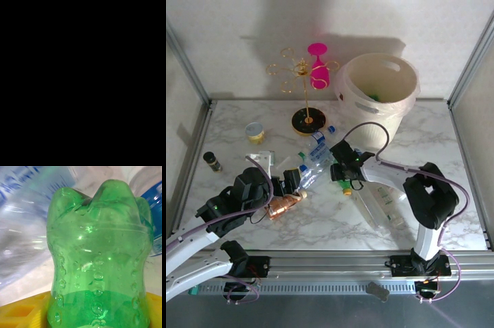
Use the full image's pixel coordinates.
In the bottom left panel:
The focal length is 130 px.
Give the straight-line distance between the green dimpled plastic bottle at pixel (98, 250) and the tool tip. about 4.5 centimetres
